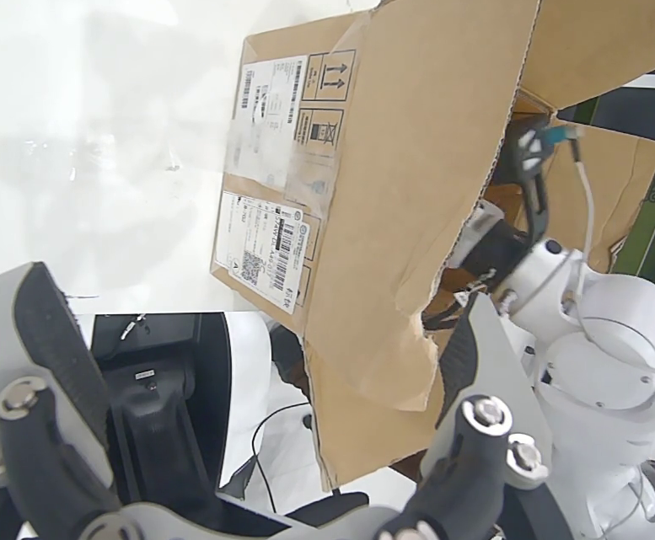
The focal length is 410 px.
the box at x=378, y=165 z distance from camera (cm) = 24.5
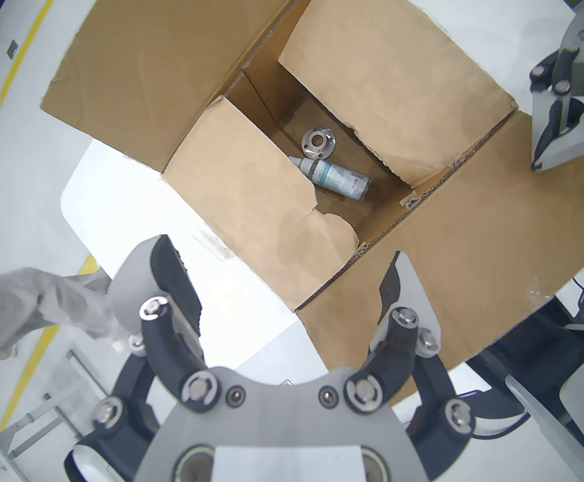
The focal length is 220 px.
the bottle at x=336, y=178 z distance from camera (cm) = 34.0
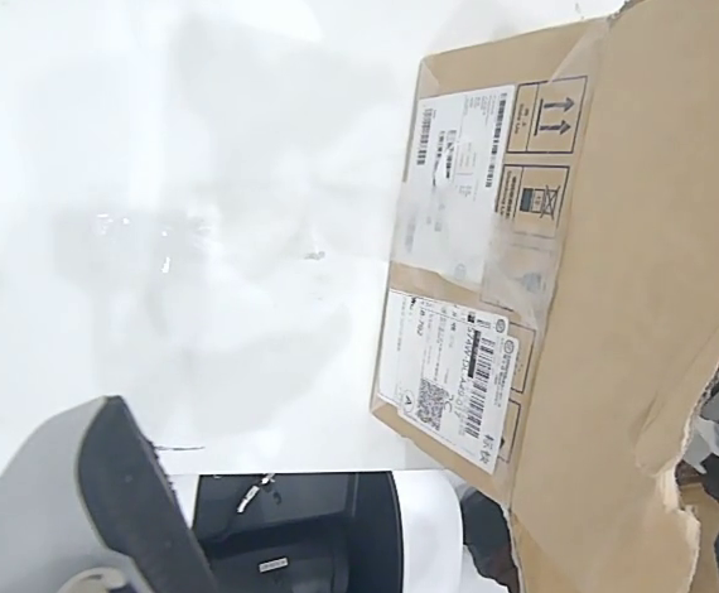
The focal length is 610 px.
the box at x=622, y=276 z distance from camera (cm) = 22.5
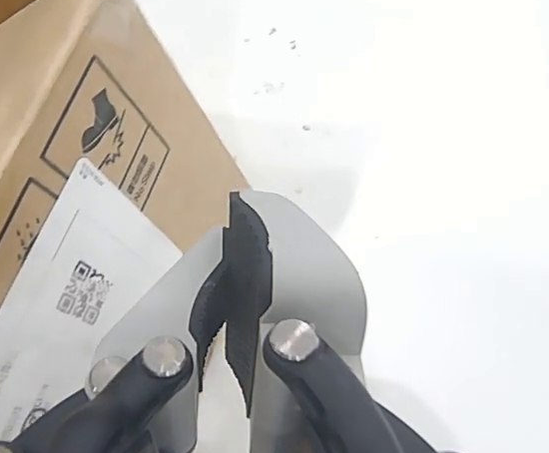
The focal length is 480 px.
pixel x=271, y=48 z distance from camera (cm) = 31.4
